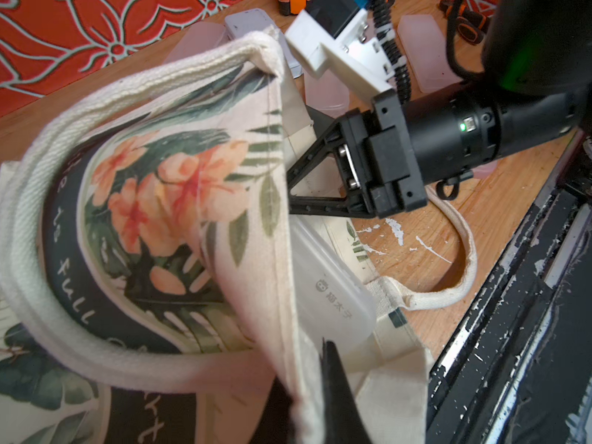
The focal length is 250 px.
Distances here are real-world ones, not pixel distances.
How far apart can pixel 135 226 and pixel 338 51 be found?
0.496 feet

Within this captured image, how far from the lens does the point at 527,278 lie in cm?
29.0

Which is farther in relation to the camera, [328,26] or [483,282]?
[483,282]

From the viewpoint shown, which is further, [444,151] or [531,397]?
[531,397]

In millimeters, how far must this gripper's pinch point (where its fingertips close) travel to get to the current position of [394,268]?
235

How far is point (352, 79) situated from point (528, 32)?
92mm

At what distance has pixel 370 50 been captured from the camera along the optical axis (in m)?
0.162

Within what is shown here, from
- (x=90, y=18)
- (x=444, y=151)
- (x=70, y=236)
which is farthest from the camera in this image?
(x=90, y=18)

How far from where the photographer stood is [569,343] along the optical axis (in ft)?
0.847

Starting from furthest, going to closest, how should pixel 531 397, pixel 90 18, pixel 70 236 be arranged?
pixel 90 18 > pixel 531 397 > pixel 70 236

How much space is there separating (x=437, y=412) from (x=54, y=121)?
14.16 inches

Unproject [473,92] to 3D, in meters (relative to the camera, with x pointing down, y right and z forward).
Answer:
(-0.078, 0.115, 0.153)

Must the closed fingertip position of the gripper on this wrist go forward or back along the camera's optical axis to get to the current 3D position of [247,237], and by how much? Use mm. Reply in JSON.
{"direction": "back", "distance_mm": 19}

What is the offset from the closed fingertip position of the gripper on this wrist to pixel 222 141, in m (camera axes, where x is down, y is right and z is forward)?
(-0.078, -0.033, 0.002)

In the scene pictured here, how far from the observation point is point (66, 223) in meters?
0.128

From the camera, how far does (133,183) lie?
0.115 meters

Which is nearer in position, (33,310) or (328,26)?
(33,310)

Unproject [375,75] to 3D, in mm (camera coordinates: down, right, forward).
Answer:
(-90, 53, 159)

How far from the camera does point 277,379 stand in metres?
0.075

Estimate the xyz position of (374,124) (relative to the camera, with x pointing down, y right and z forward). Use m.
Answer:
(-0.059, 0.051, 0.158)

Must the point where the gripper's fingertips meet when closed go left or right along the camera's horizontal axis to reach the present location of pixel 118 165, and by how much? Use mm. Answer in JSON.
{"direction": "left", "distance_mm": 87}

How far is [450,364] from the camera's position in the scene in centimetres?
25.9

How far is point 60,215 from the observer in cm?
12.9

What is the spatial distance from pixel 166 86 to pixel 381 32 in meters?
0.138

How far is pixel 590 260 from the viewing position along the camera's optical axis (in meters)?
0.293
